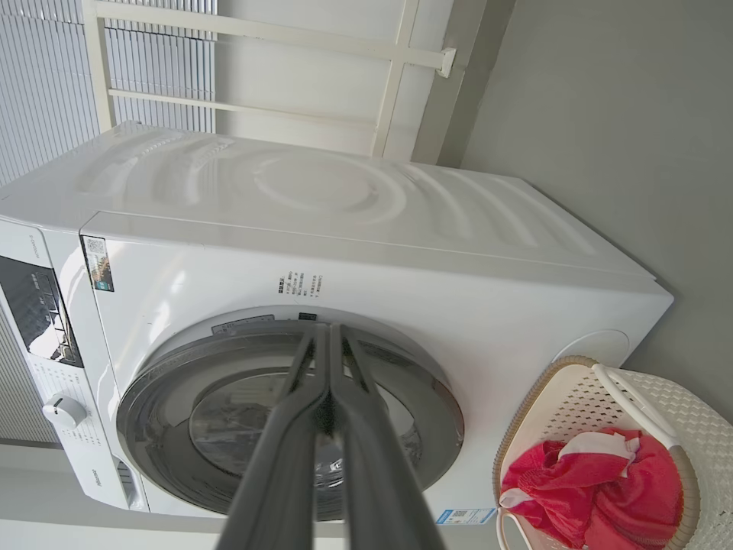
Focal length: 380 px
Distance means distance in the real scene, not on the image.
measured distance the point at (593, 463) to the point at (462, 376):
17.0 cm
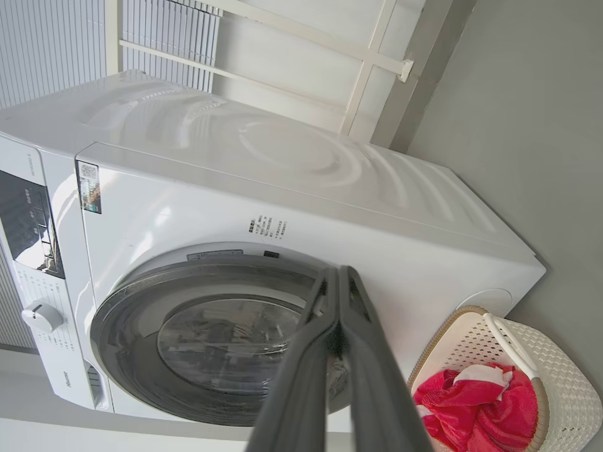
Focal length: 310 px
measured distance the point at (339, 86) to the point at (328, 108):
9.2 cm
